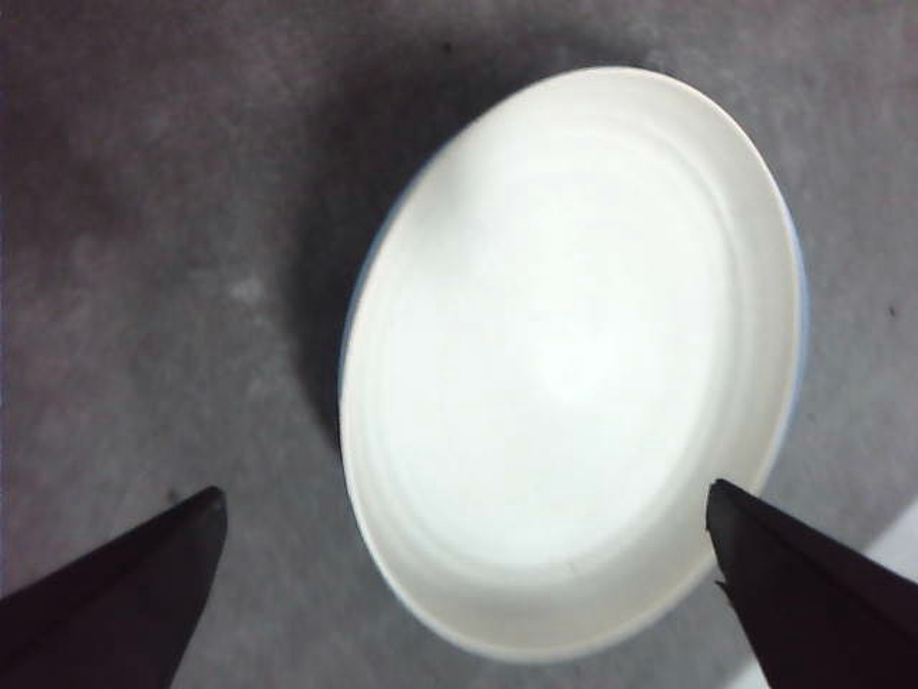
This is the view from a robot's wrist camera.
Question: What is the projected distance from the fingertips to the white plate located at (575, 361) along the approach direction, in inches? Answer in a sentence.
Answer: The approach depth from the fingertips to the white plate located at (575, 361) is about 4.9 in.

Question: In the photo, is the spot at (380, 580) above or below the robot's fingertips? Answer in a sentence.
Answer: The spot at (380, 580) appears below the robot's fingertips in the photo.

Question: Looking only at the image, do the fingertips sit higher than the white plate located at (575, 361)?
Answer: No.

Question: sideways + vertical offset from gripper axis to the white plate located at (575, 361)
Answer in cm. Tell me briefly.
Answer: You'd move 3.9 cm to the right and 2.2 cm down.

